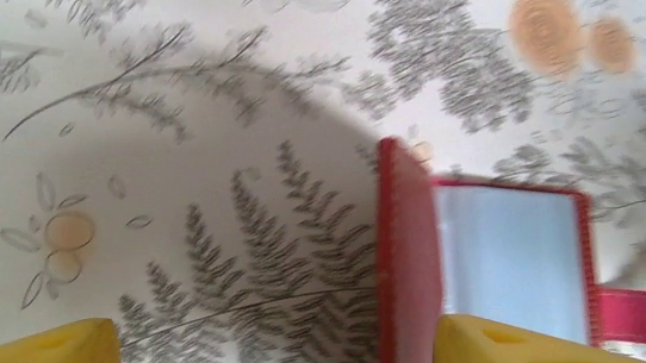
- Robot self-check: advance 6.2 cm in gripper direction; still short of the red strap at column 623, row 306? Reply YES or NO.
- YES
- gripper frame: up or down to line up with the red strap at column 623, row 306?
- down
